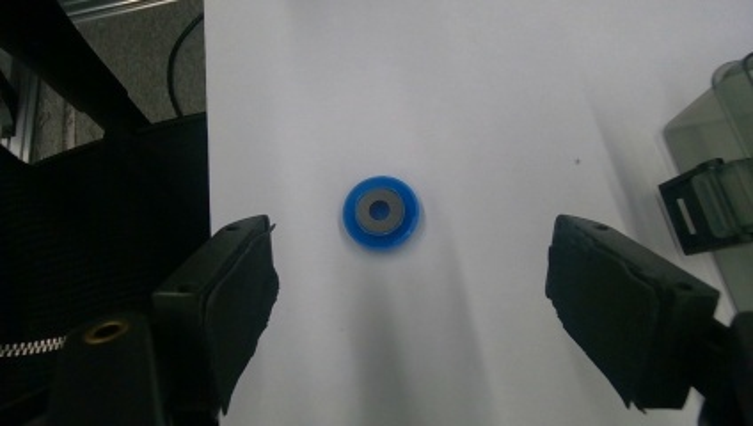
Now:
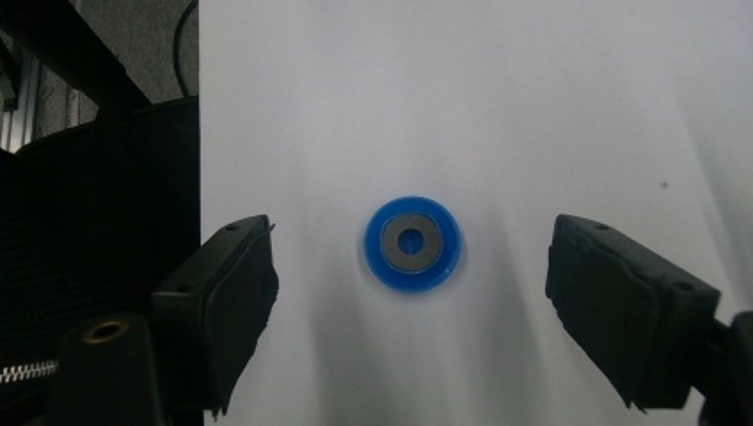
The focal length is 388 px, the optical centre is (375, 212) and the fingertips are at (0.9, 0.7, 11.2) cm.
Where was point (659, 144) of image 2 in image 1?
[573, 130]
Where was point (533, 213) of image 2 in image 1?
[475, 187]
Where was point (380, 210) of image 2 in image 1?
[356, 187]
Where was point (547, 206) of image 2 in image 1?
[486, 182]
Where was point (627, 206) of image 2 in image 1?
[549, 180]
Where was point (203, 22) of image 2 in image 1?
[207, 37]
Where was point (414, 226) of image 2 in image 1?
[382, 198]
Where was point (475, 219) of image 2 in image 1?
[430, 192]
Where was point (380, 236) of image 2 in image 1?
[356, 207]
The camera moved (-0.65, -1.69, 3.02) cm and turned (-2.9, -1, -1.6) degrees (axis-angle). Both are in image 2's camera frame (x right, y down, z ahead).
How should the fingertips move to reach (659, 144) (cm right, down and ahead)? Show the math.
Match in image 1: (573, 130)
Lens distortion: small
With the camera's turn undone = (573, 130) rotated by (2.9, 1, 1.6) degrees = (587, 114)
Disparity in x = 587 − 659 = -72 px
Pixels from centre = 587 − 375 = 212 px
Depth = (focal length × move right − pixels from centre × move ahead) / disparity = (388 × (-0.65) − 212 × 3.02) / (-72) = (-252.2 − 640.24) / (-72) = -892.44 / (-72) = 12.4 cm
Right of the camera = (x − centre x) × depth / focal length = (659 − 375) × 12.4 / 388 = 9.1 cm
Down from the camera = (y − centre y) × depth / focal length = (144 − 212) × 12.4 / 388 = -2.2 cm
From the fingertips = (right, down, depth) − fingertips = (9.1, -2.2, 12.4) − (0.9, 0.7, 11.2) = (8.2, -2.9, 1.2) cm
Would the fingertips close on that exact spot? no
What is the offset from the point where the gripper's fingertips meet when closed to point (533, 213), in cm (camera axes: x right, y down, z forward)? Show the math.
Match in image 1: (475, 187)
Lens distortion: small
With the camera's turn undone = (475, 187) rotated by (2.9, 1, 1.6) degrees = (484, 170)
Disparity in x = 484 − 533 = -49 px
Pixels from centre = 484 − 375 = 109 px
Depth = (focal length × move right − pixels from centre × move ahead) / disparity = (388 × (-0.65) − 109 × 3.02) / (-49) = (-252.2 − 329.18) / (-49) = -581.38 / (-49) = 11.9 cm
Right of the camera = (x − centre x) × depth / focal length = (533 − 375) × 11.9 / 388 = 4.8 cm
Down from the camera = (y − centre y) × depth / focal length = (213 − 212) × 11.9 / 388 = 0.0 cm
From the fingertips = (right, down, depth) − fingertips = (4.8, 0.0, 11.9) − (0.9, 0.7, 11.2) = (3.9, -0.7, 0.7) cm
Would the fingertips close on that exact spot? maybe
